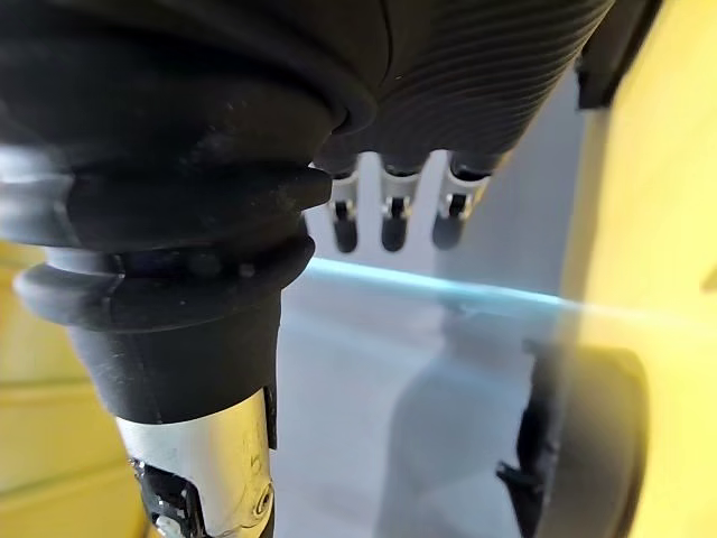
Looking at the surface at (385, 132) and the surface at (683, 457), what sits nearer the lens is the surface at (385, 132).
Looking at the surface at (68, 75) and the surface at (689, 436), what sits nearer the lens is the surface at (68, 75).
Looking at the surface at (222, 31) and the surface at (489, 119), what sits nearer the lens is the surface at (222, 31).
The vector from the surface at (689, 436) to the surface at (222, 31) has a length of 20.0 cm.
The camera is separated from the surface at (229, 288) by 6.0 cm.
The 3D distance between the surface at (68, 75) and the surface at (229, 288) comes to 3.5 cm.
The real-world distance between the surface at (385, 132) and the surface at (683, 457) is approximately 17.2 cm.
